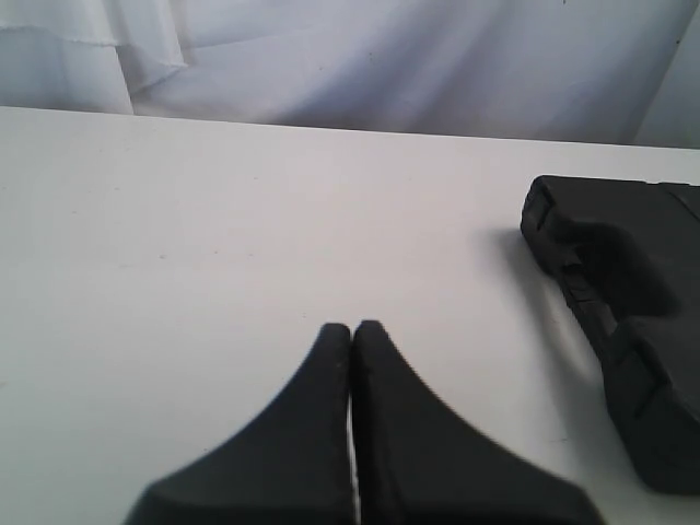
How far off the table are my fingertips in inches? The tips are 6.9 inches up.
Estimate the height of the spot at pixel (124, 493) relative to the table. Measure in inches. It's 0.0 inches up.
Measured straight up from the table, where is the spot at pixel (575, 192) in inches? It's 2.2 inches up.
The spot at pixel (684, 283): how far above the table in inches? It's 2.2 inches up.
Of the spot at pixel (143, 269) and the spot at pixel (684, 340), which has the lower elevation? It's the spot at pixel (143, 269).
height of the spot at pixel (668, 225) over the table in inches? It's 2.1 inches up.
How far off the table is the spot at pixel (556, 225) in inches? Its height is 1.8 inches.
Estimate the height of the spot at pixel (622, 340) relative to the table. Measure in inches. It's 2.0 inches up.
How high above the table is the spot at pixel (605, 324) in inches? It's 1.5 inches up.
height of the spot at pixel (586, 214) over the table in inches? It's 2.2 inches up.
